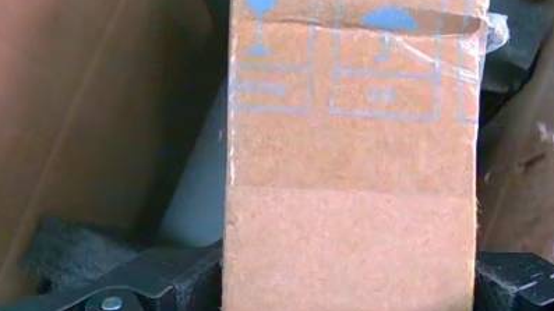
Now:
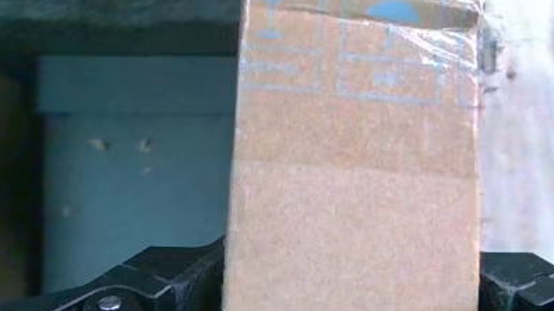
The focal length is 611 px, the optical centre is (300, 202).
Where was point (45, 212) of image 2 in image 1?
[204, 129]
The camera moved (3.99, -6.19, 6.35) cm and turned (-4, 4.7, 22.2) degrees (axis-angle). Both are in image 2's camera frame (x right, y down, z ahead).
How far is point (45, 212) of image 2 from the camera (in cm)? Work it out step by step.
Same point in image 1: (204, 129)
Lens distortion: small
Corrected for the turn = (204, 129) rotated by (4, -4.7, -22.2) degrees = (123, 137)
Shift in x = 123 - 45 = 78 px
Pixels from centre = 123 - 300 = -177 px
Depth = (focal length * move right - pixels from centre * move ahead) / shift = (611 * 3.99 - (-177) * 6.35) / 78 = (2437.89 - (-1123.95)) / 78 = 3561.84 / 78 = 45.7 cm
